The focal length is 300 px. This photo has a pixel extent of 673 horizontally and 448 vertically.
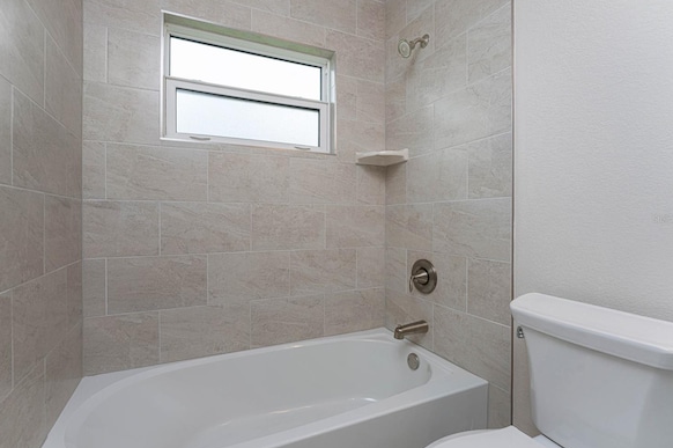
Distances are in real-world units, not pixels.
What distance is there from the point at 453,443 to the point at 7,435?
3.61 feet

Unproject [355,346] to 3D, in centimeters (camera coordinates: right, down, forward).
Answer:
(10, 69, 172)

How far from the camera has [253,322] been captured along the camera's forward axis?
1.56 meters

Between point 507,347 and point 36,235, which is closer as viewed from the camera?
point 36,235

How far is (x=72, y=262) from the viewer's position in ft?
3.68

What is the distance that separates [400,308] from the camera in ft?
5.80

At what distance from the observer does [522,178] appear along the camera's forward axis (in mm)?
1145

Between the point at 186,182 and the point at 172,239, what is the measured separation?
27cm

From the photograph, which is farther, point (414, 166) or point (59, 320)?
point (414, 166)

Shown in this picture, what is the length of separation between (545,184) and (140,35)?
5.82ft

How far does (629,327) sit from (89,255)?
1834 mm

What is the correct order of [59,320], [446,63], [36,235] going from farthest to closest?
1. [446,63]
2. [59,320]
3. [36,235]

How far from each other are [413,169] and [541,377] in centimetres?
106

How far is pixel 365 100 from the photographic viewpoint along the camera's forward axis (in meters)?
1.81

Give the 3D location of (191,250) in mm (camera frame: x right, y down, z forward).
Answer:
(-702, 127, 1422)

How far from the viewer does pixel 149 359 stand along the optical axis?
1.37 meters

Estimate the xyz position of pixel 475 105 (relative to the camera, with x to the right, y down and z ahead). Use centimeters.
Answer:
(59, -50, 130)

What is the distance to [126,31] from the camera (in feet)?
4.21

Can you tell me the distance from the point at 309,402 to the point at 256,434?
1.02 feet

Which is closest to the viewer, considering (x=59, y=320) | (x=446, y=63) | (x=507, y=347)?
(x=59, y=320)

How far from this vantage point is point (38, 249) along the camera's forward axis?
848 millimetres

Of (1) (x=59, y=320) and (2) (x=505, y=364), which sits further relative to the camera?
(2) (x=505, y=364)

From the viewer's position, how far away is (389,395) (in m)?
1.63
